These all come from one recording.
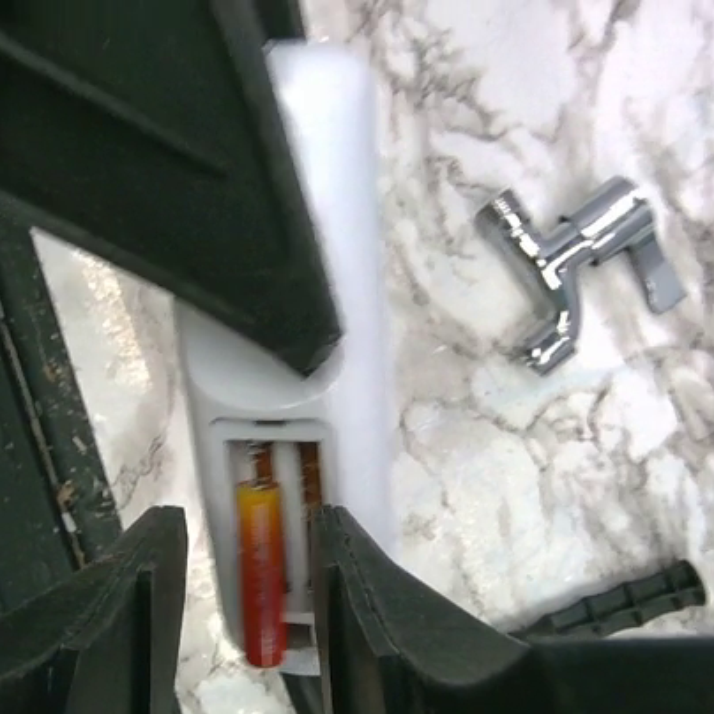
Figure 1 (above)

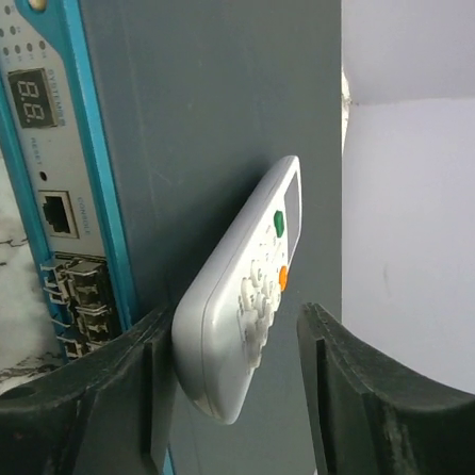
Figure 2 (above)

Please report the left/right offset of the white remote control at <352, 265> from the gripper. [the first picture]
right 0.8 inches
